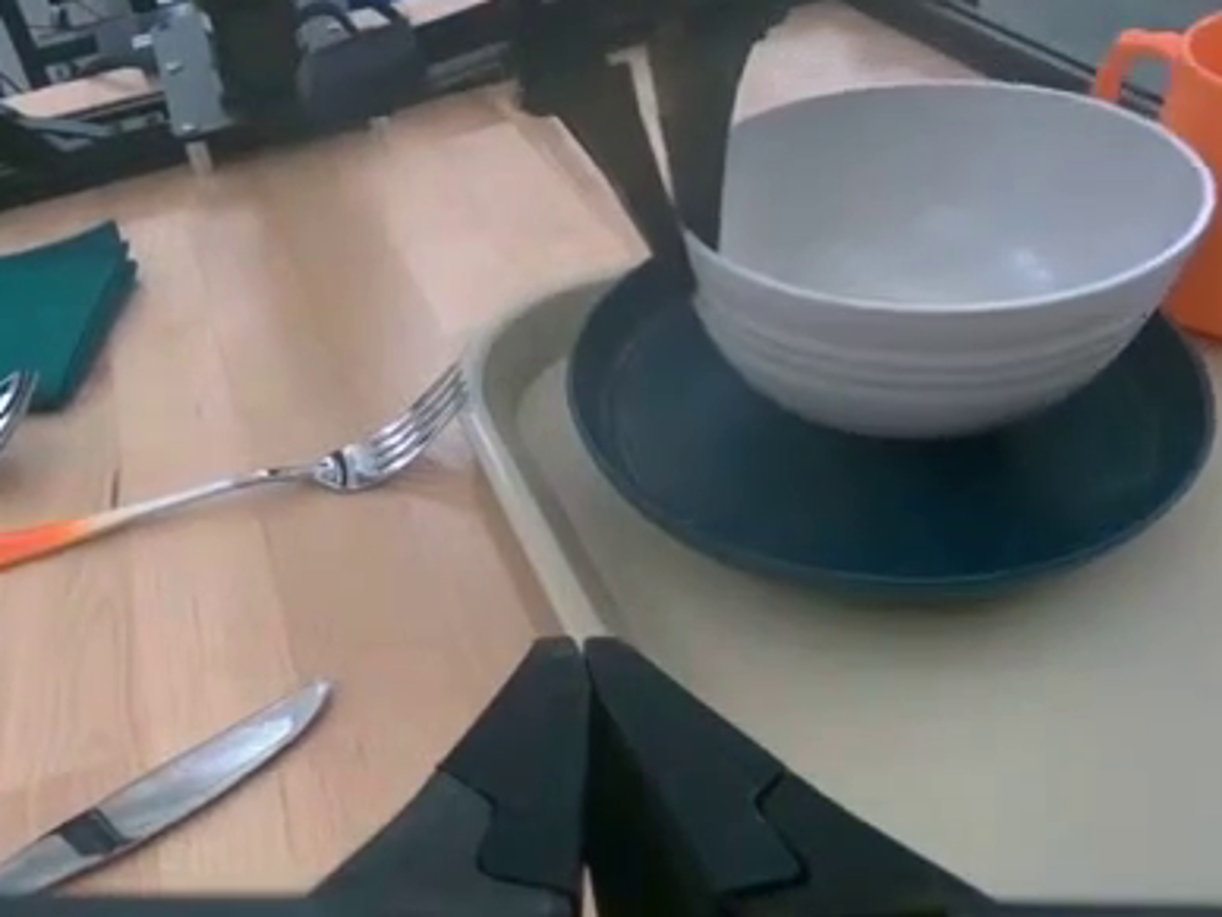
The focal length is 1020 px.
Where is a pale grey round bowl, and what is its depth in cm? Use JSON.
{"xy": [955, 237], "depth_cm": 35.3}
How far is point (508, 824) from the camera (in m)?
0.066
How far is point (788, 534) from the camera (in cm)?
31.6
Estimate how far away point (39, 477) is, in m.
0.405
